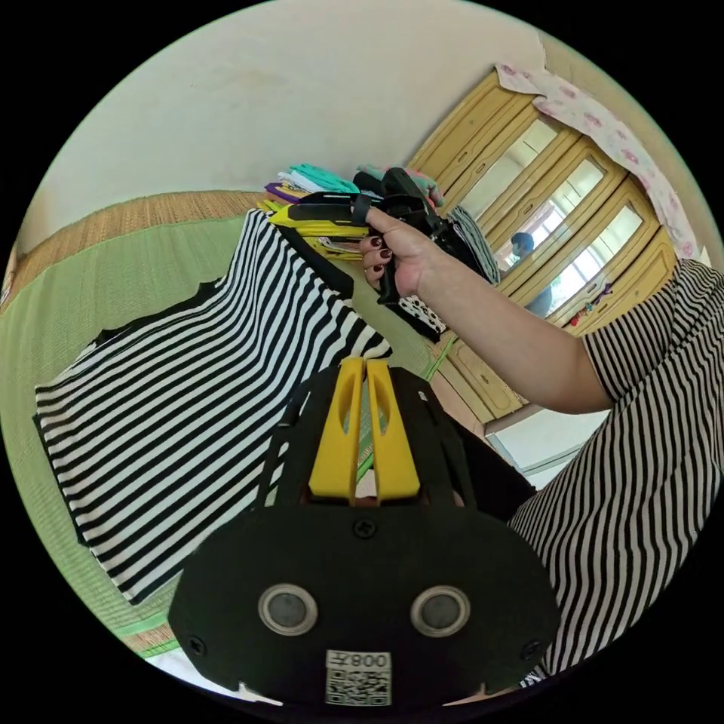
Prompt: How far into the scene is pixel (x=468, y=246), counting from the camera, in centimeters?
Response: 87.3 centimeters from the camera.

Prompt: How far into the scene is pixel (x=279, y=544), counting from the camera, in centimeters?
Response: 4.2 centimeters from the camera.

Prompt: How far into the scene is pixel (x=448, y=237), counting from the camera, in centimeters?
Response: 90.7 centimeters from the camera.

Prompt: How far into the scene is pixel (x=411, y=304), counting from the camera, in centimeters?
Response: 73.5 centimeters from the camera.

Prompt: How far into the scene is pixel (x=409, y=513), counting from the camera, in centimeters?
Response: 5.0 centimeters from the camera.

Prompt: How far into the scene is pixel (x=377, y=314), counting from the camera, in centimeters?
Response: 64.6 centimeters from the camera.

